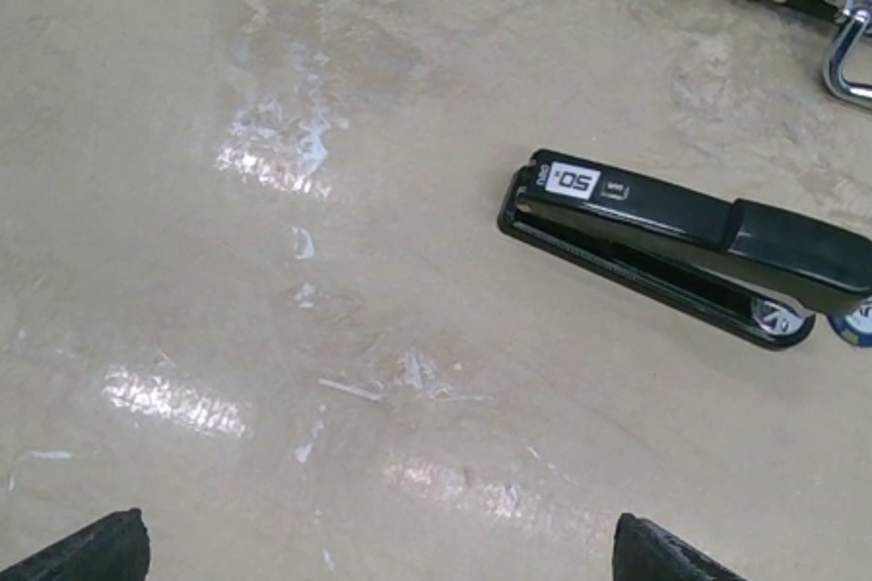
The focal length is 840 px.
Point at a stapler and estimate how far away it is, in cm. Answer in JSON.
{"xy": [676, 243], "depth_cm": 32.5}
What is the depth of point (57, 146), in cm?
34.3
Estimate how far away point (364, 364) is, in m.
0.35
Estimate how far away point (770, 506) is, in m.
0.37
